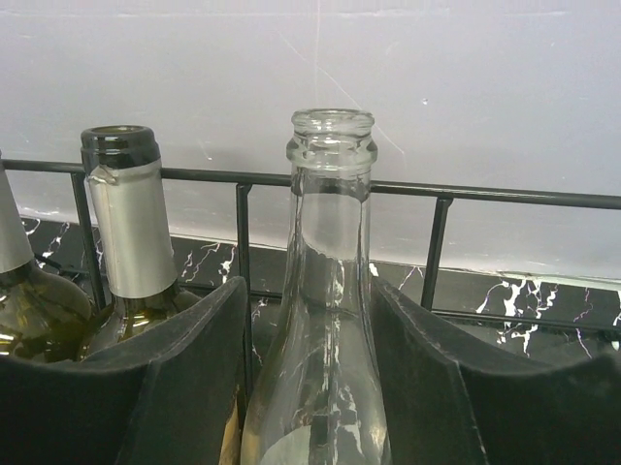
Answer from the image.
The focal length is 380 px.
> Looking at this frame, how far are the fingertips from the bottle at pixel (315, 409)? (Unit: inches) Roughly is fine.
2
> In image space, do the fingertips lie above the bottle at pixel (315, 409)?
yes
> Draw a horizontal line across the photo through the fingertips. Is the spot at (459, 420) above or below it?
below
